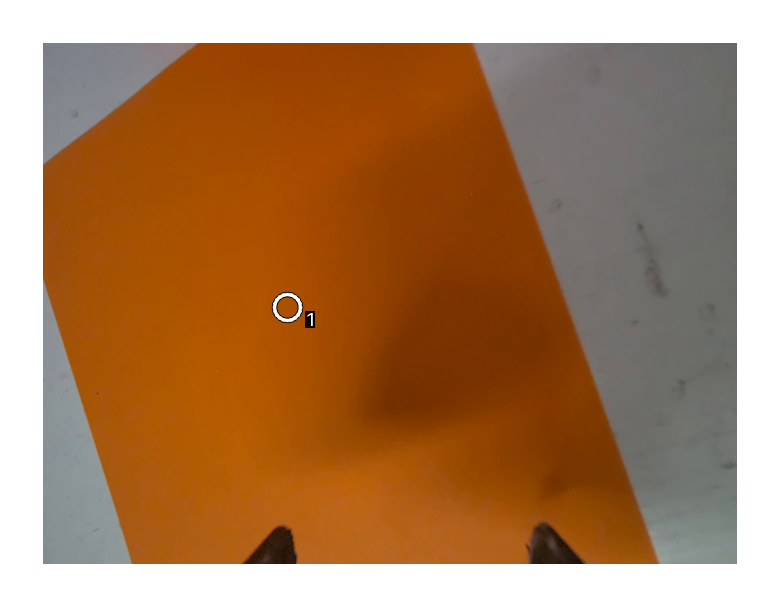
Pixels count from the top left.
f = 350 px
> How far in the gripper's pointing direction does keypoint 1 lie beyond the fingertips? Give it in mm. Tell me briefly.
61mm.
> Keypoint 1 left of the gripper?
Yep.
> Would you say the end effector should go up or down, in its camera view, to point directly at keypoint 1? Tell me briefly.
Up, in the image.
